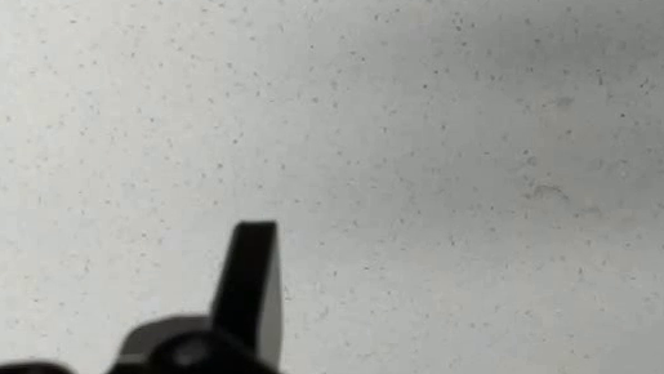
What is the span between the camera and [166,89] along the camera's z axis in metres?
0.55

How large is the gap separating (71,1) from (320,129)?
0.16 meters

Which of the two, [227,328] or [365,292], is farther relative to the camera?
[365,292]

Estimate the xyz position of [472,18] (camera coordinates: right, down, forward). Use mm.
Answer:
(76, -91, 509)

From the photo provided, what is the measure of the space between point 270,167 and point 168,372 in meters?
0.46

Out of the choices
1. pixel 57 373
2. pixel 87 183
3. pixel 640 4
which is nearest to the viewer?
pixel 57 373

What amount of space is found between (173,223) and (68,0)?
153 millimetres

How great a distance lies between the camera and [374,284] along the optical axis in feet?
1.99

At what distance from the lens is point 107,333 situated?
2.139 ft

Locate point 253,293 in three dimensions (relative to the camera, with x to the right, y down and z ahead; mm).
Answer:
(-11, 15, 133)

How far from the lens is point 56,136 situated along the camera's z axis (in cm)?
57.5

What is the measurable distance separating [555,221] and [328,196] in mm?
138

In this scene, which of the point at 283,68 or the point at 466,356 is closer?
the point at 283,68

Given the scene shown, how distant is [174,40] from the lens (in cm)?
53.4

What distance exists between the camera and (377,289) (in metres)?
0.61

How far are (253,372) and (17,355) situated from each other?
0.60m

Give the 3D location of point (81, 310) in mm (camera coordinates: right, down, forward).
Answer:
(-168, 83, 643)

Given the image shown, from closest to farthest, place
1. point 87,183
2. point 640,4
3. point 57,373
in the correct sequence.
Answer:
point 57,373 < point 640,4 < point 87,183

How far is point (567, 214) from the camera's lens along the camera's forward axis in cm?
56.7

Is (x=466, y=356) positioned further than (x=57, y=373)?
Yes

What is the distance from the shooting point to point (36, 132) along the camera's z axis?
0.57 metres

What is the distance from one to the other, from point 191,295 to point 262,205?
0.289ft

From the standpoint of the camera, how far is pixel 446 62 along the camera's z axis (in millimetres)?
523
